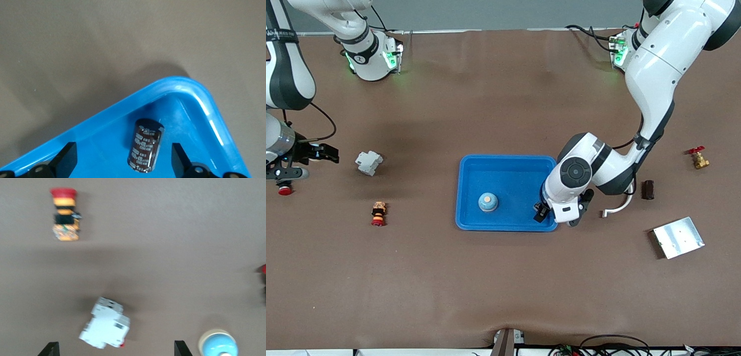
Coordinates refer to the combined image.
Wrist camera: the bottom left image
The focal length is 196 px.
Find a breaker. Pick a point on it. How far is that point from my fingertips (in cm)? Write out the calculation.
Where the fingertips would meet: at (116, 344), depth ≈ 16.4 cm
Breaker: at (104, 323), depth ≈ 32.7 cm
Ahead = object depth − fingertip depth = 32.7 − 16.4 = 16.3 cm
Right of the fingertips ≈ -3.0 cm
Down from the fingertips ≈ 2.4 cm
Distance = √(ahead² + right² + down²) = √(16.3² + (-3.0)² + 2.4²) = 16.7 cm
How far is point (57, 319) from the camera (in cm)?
36.7
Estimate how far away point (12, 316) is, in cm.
37.0
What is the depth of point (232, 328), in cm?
35.7
